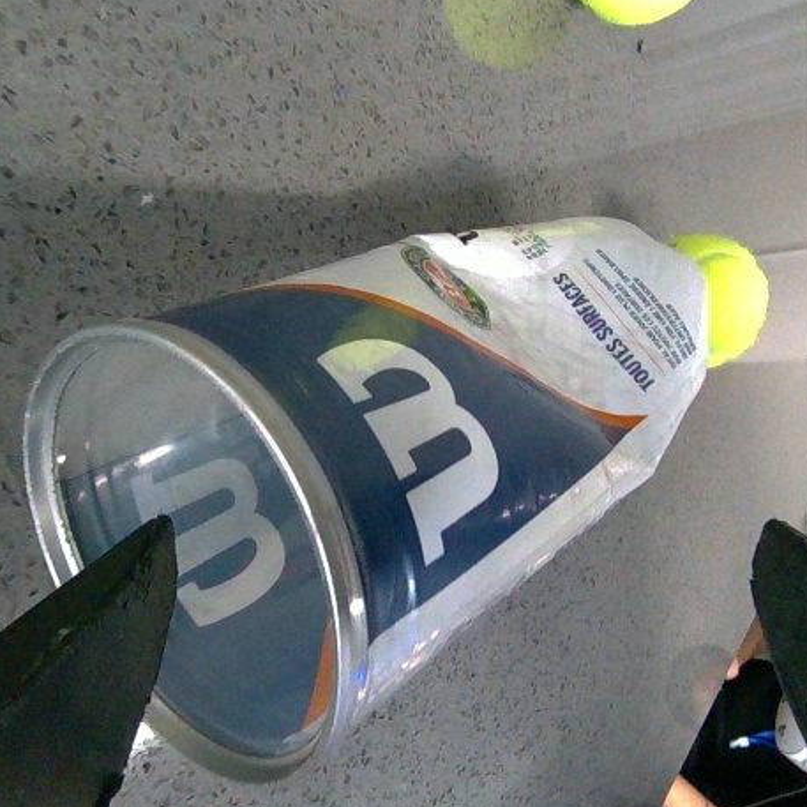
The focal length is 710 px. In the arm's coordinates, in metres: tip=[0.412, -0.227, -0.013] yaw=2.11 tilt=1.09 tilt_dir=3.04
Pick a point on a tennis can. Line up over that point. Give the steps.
Tennis can: pixel (371, 435)
Where the gripper would land: (425, 549)
Error right in the picture ≈ -0.009 m
Error up in the picture ≈ 0.016 m
Picture right, in the arm's axes = (cos(yaw), sin(yaw)) = (cos(2.11), sin(2.11)) = (-0.513, 0.858)
Picture up, in the arm's axes = (-sin(yaw), cos(yaw)) = (-0.858, -0.513)
Move = error right × picture right + error up × picture up = -0.009 × (-0.513, 0.858) + 0.016 × (-0.858, -0.513) = (-0.009, -0.016) m
New position = tip + move = (0.412, -0.227) + (-0.009, -0.016) = (0.403, -0.243) m
Length of the move = √((-0.009)² + (-0.016)²) = 0.018 m
Already lined up (within 0.02 m)? 0.018 < 0.02, so yes
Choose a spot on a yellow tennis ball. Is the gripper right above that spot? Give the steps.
Yellow tennis ball: pixel (737, 283)
Where the gripper would land: (425, 549)
Error right in the picture ≈ 0.253 m
Error up in the picture ≈ 0.138 m
Picture right, in the arm's axes = (cos(yaw), sin(yaw)) = (cos(2.11), sin(2.11)) = (-0.513, 0.858)
Picture up, in the arm's axes = (-sin(yaw), cos(yaw)) = (-0.858, -0.513)
Move = error right × picture right + error up × picture up = 0.253 × (-0.513, 0.858) + 0.138 × (-0.858, -0.513) = (-0.248, 0.146) m
New position = tip + move = (0.412, -0.227) + (-0.248, 0.146) = (0.164, -0.081) m
Length of the move = √((-0.248)² + 0.146²) = 0.288 m
Lined up (within 0.02 m)? 0.288 ≥ 0.02, so no
